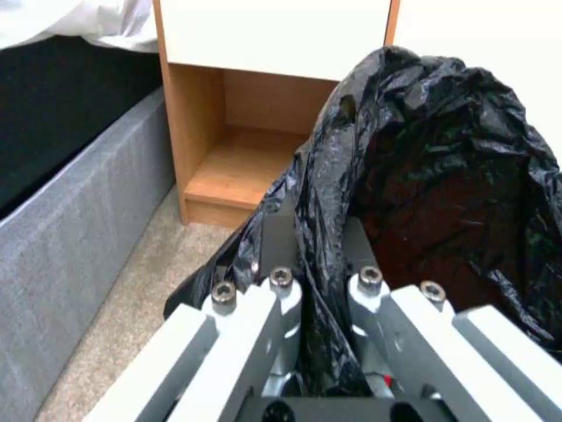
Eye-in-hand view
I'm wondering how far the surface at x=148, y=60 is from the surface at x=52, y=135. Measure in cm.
approximately 28.5 centimetres
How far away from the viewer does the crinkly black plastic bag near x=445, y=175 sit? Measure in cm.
approximately 17.3 centimetres
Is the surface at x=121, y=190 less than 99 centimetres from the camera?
yep
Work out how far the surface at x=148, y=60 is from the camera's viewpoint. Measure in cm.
approximately 64.3 centimetres
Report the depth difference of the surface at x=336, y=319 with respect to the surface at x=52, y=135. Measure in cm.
approximately -32.3 centimetres
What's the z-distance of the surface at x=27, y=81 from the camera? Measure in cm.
approximately 37.0 centimetres
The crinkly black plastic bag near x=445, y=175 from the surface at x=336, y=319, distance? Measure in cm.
approximately 12.1 centimetres
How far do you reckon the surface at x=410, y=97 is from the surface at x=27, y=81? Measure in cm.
approximately 46.5 centimetres
